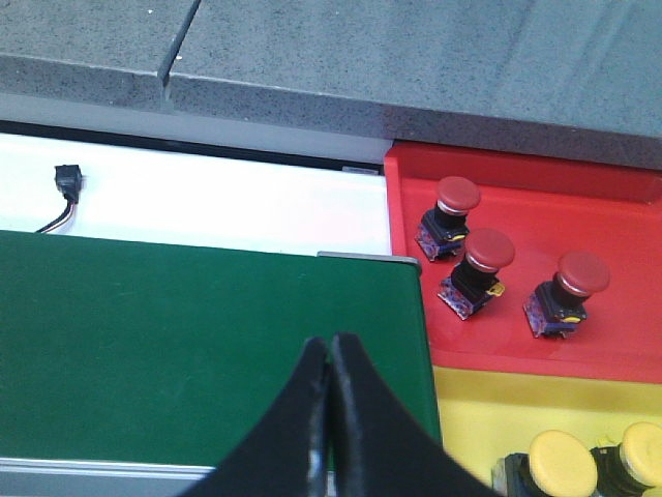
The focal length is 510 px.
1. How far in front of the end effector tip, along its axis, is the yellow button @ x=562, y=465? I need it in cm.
12.4 cm
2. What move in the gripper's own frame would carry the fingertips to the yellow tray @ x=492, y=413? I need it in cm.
11.7 cm to the right, then 18.5 cm down, then 21.2 cm forward
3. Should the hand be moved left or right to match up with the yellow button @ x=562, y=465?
right
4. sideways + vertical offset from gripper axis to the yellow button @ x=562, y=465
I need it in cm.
12.5 cm to the right, then 14.7 cm down
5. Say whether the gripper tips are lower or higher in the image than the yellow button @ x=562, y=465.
higher
